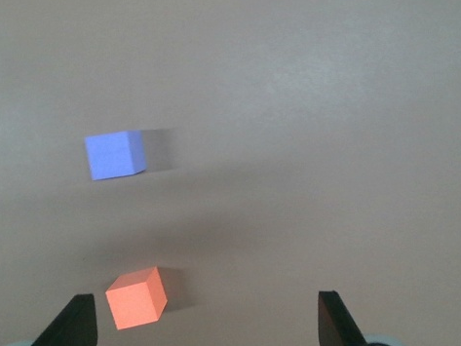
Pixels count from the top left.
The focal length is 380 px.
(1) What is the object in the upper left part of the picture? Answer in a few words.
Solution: A blue block
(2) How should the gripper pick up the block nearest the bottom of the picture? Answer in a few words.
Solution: Grip gently by opposite sides
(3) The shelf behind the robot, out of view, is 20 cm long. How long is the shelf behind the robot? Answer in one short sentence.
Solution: The shelf is 20 cm long.
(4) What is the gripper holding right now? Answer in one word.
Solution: Nothing
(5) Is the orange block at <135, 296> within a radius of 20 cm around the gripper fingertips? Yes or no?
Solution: no
